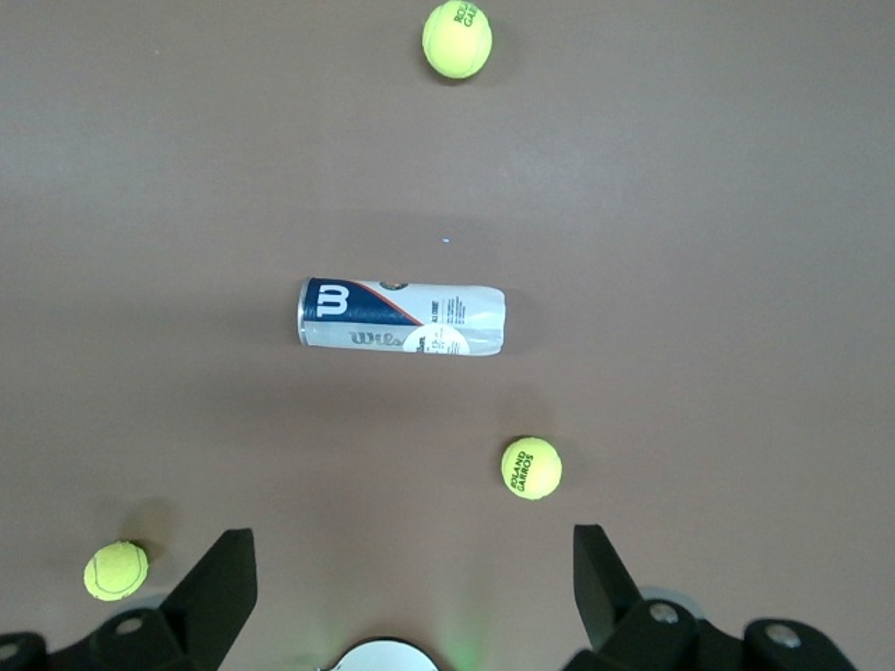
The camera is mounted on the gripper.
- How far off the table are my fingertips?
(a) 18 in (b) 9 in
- (a)
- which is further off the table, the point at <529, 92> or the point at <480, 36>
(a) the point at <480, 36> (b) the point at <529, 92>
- (a)
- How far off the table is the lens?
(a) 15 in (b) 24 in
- (b)
